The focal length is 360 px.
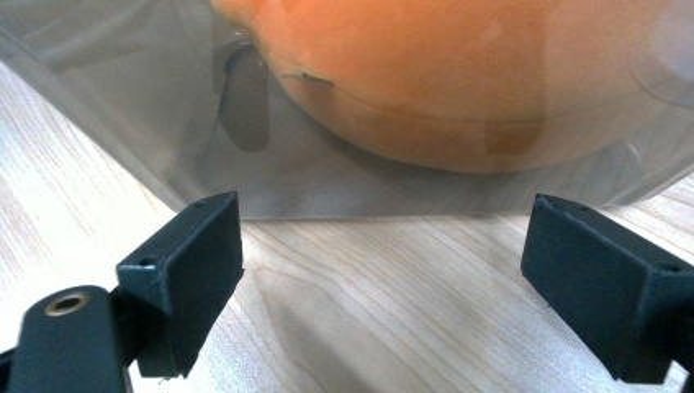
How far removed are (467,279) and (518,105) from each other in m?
0.069

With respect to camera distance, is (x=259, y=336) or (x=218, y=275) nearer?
(x=218, y=275)

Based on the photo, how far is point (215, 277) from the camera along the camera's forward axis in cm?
7.6

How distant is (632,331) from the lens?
61mm

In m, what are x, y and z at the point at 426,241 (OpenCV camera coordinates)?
(0.029, 0.016, 0.129)

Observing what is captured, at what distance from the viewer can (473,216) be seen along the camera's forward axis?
132mm

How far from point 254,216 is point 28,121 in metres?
0.133

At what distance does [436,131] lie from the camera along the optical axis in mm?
76

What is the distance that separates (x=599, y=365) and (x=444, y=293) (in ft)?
0.157

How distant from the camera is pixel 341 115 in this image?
2.96 inches

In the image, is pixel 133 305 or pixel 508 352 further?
pixel 508 352

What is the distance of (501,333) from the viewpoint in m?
0.110

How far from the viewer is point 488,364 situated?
106 millimetres

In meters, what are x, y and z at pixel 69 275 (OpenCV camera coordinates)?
(-0.099, 0.029, 0.126)

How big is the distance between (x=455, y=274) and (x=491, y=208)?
0.093 feet

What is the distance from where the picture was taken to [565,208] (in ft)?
0.256

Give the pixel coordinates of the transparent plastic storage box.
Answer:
(344,174)

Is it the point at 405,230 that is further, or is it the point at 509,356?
the point at 405,230
